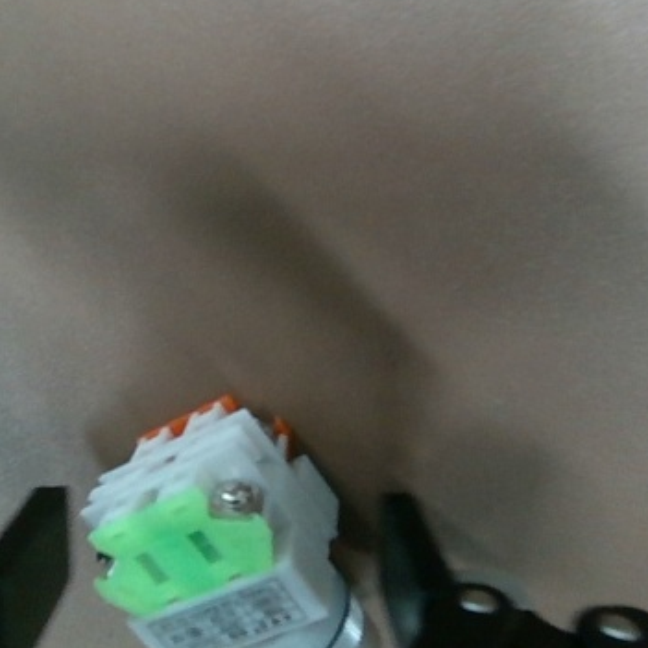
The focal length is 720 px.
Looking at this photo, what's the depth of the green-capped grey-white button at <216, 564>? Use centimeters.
12.7 centimetres.
